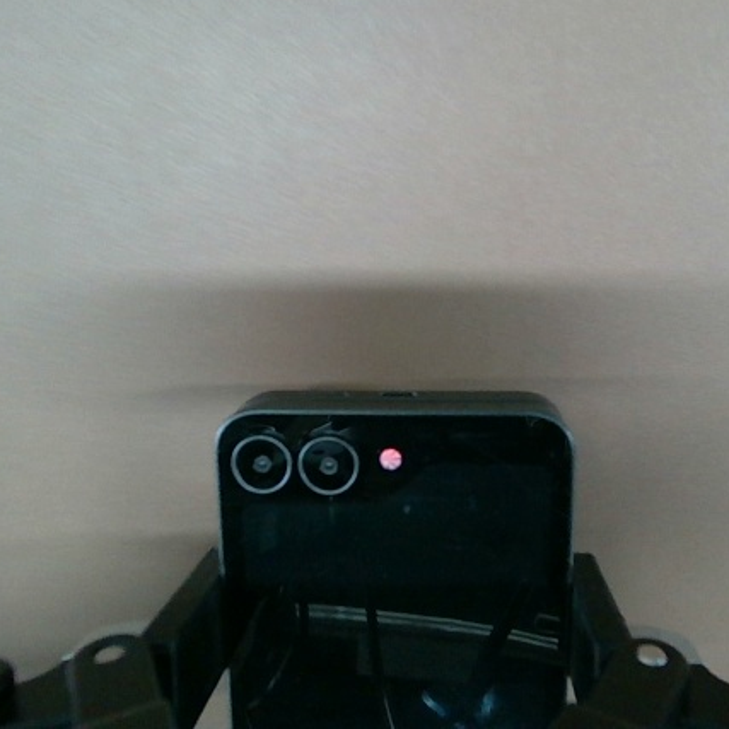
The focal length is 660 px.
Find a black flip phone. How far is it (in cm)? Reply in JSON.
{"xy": [396, 523], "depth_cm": 13.4}
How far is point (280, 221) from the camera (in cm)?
16.9
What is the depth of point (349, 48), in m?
0.164
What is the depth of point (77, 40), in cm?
15.5
